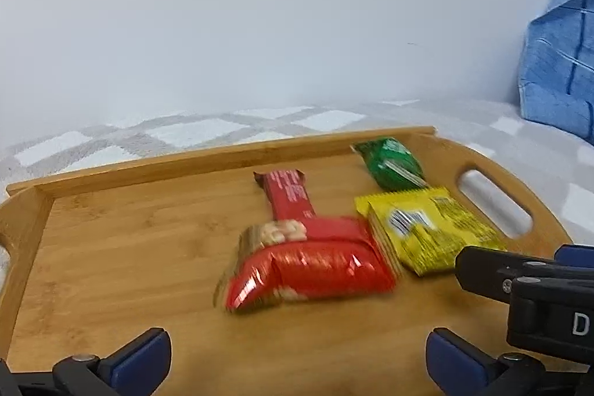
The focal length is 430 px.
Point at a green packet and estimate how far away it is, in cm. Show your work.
Pixel: (391, 164)
Edges: (375, 140), (409, 189)
Size in pixels = √((409 − 375)² + (189 − 140)²) = 60 px
Physical size ≈ 4.4 cm
Distance = focal length × physical size ÷ size in pixels = 430 × 4.4 ÷ 60 = 31.5 cm
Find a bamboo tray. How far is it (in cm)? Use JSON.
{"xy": [114, 250], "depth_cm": 26.1}
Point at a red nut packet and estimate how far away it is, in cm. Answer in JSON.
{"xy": [301, 255], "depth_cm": 20.7}
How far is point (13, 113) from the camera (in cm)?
48.8
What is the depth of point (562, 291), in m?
0.091
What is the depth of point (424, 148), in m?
0.350
